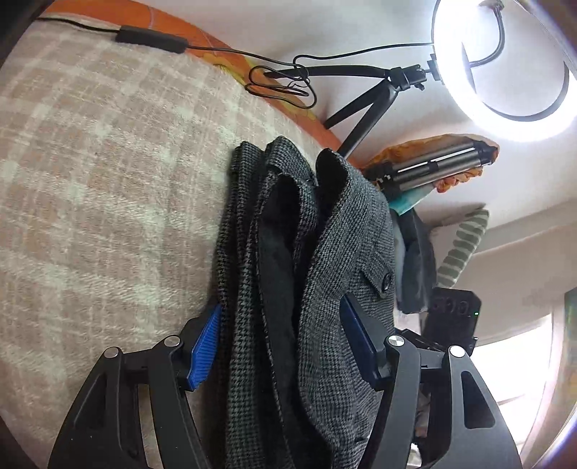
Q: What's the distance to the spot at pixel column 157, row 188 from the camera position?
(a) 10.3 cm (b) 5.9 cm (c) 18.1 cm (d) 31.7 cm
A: (a) 10.3 cm
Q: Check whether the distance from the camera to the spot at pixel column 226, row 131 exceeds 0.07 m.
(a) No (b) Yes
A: (b) Yes
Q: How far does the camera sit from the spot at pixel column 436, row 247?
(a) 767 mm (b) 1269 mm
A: (a) 767 mm
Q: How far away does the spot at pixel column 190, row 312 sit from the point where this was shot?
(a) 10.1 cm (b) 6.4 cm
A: (a) 10.1 cm
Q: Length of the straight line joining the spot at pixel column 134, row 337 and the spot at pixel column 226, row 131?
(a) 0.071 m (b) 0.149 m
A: (b) 0.149 m
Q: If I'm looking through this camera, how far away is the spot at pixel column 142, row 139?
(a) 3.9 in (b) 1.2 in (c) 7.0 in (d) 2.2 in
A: (a) 3.9 in
